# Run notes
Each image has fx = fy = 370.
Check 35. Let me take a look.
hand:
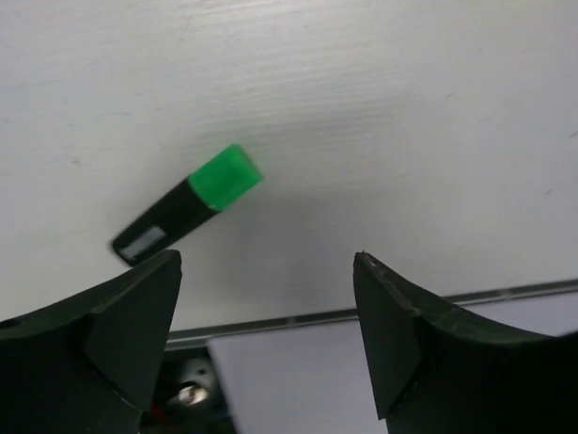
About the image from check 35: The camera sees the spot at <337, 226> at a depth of two hundred thirty-two millimetres.
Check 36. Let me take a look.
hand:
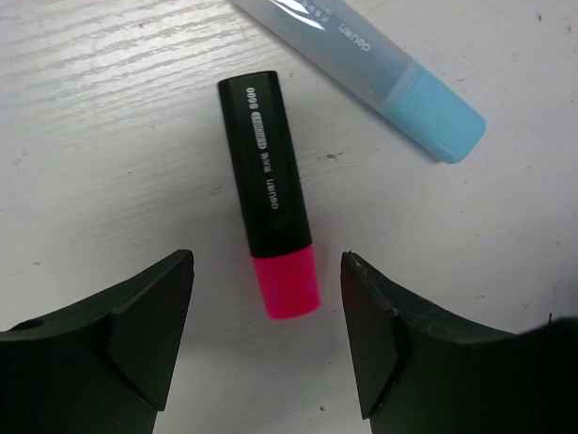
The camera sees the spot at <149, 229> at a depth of one hundred fifty-seven millimetres.
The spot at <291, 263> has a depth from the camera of one hundred fifty-eight millimetres.
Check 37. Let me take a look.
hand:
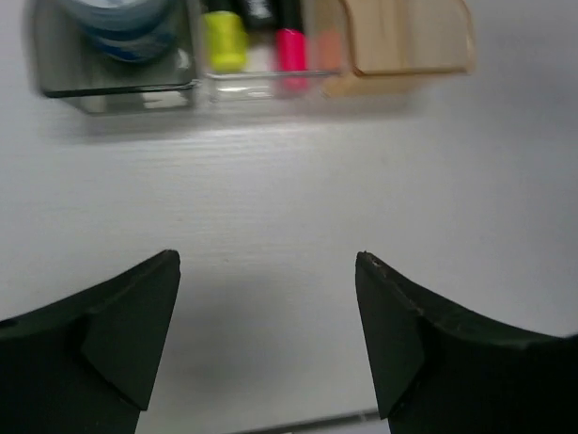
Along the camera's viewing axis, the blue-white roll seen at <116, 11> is one hundred seventy-three millimetres out.
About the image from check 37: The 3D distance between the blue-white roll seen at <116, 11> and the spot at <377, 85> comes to one hundred fifty-six millimetres.
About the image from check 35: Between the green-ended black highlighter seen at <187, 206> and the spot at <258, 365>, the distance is one hundred thirty-nine millimetres.
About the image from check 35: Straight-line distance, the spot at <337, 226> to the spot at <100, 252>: one hundred fifty-seven millimetres.
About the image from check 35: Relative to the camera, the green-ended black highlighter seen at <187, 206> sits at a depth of two hundred twelve millimetres.
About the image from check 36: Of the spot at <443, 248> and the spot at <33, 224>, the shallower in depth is the spot at <33, 224>.
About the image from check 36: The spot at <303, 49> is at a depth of one hundred forty-one millimetres.
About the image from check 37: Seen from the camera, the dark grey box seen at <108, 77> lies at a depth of two hundred thirty-seven millimetres.
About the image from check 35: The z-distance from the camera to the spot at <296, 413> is three hundred one millimetres.
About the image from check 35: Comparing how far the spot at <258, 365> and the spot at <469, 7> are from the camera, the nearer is the spot at <469, 7>.
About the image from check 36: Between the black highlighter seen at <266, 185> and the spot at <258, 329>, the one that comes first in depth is the black highlighter seen at <266, 185>.
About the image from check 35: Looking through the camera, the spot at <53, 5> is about one hundred seventy-nine millimetres away.
